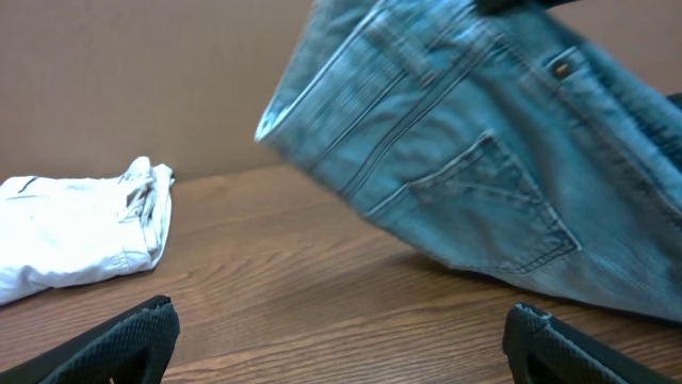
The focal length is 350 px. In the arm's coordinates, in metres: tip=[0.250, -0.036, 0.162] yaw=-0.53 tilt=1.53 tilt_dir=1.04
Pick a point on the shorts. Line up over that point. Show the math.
Shorts: at (468, 160)
Where the gripper would land: below the picture
Error right in the picture ≈ 0.084 m
Error up in the picture ≈ 0.146 m
Picture right, in the arm's axes = (cos(yaw), sin(yaw)) = (cos(-0.53), sin(-0.53)) = (0.863, -0.506)
Picture up, in the arm's axes = (-sin(yaw), cos(yaw)) = (0.506, 0.863)
Move = error right × picture right + error up × picture up = 0.084 × (0.863, -0.506) + 0.146 × (0.506, 0.863) = (0.146, 0.083) m
New position = tip + move = (0.250, -0.036) + (0.146, 0.083) = (0.396, 0.047) m
Distance to move = √(0.146² + 0.083²) = 0.168 m
Lined up to begin with (within 0.02 m)? 0.168 ≥ 0.02, so no
